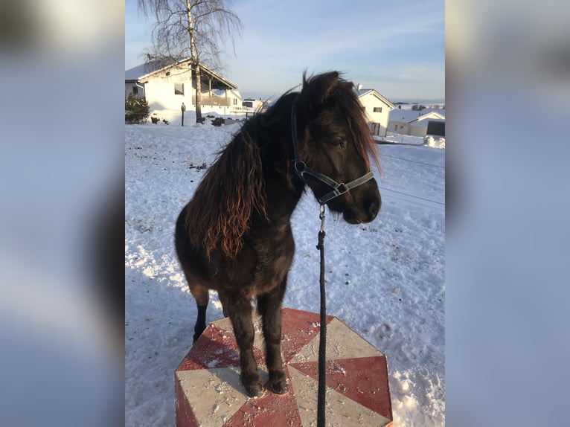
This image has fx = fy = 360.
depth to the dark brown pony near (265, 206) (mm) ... 1498
